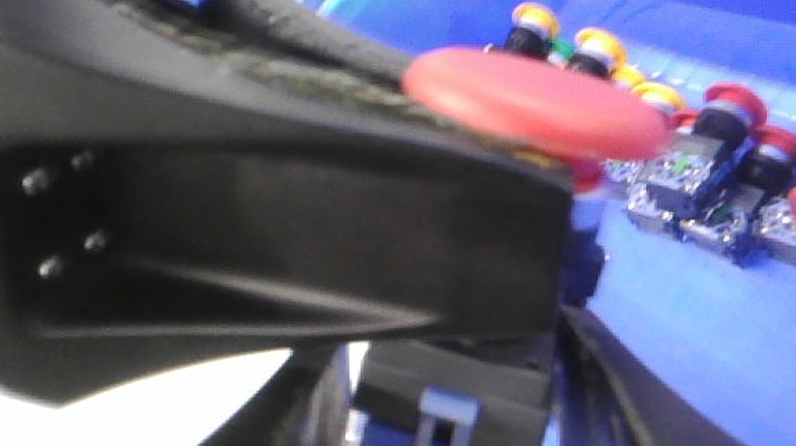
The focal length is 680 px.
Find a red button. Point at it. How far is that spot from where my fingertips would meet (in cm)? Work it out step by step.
Where the fingertips would meet: pixel (457, 366), depth ≈ 11.7 cm
Red button: pixel (504, 94), depth ≈ 8.5 cm
Forward = object depth - fingertip depth = 8.5 - 11.7 = -3.2 cm
Right of the fingertips ≈ 0.5 cm
Down from the fingertips ≈ -4.3 cm
Total distance = sqrt(forward^2 + right^2 + down^2) = sqrt((-3.2)^2 + 0.5^2 + (-4.3)^2) = 5.4 cm
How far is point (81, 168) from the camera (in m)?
0.086
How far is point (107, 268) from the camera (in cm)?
9.2
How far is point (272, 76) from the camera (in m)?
0.084
